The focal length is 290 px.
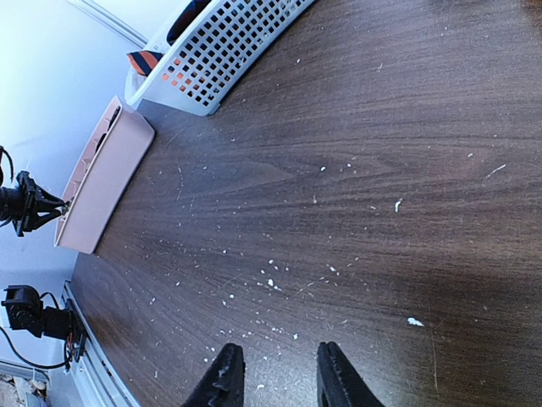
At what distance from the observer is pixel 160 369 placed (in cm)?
24.3

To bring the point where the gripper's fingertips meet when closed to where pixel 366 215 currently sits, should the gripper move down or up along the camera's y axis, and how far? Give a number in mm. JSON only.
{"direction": "up", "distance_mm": 46}

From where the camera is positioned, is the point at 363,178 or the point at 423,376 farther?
the point at 363,178

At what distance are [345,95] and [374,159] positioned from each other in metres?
0.072

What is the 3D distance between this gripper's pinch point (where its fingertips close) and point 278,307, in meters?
0.098

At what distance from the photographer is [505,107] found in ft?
0.435

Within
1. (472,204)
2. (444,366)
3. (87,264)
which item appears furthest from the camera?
(87,264)

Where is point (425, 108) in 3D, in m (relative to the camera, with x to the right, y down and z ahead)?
(0.103, -0.063, 0.171)

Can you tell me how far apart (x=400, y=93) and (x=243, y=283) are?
18.8 centimetres

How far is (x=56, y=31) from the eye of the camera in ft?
1.783

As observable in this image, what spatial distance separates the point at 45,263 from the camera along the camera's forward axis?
57.1cm

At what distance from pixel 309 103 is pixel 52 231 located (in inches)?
28.04

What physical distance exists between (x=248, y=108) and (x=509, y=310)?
0.300 metres

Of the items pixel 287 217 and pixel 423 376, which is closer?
pixel 423 376

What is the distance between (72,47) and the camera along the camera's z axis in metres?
0.589

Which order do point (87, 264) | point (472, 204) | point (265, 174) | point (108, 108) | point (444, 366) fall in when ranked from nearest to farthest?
point (444, 366)
point (472, 204)
point (265, 174)
point (87, 264)
point (108, 108)

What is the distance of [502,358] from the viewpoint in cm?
9.3

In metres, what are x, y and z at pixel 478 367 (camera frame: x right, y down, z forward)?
(0.098, 0.080, 0.098)

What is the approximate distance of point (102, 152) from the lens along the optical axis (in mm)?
436

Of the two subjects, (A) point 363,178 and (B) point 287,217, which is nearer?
(A) point 363,178

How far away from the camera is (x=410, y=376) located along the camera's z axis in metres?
0.118

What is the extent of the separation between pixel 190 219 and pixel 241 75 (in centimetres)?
19.3

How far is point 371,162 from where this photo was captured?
0.185 meters

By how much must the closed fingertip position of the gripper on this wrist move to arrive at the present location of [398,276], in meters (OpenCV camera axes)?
(0.067, -0.013, 0.054)

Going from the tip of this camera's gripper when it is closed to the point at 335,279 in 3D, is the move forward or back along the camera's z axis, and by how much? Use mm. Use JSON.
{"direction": "forward", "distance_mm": 79}

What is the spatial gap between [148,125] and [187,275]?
13.43 inches

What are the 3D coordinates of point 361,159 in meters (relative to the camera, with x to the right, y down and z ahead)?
(0.059, -0.029, 0.191)
